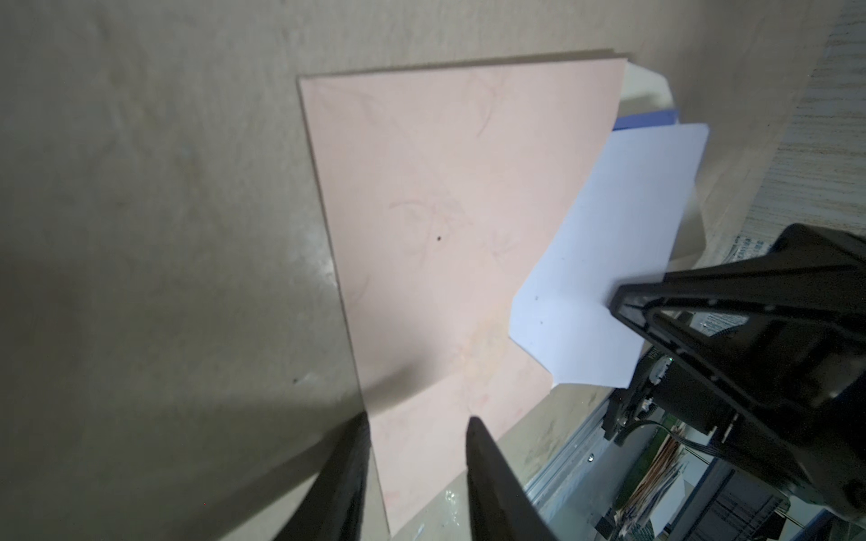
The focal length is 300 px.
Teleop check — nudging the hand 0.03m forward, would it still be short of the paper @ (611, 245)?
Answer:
Yes.
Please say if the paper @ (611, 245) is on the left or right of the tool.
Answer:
Right.
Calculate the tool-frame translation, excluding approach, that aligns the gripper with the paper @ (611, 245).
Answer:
Right by 0.085m, then up by 0.036m.
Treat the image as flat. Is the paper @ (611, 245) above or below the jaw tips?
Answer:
Above.
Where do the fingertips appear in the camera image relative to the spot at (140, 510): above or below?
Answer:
Above.
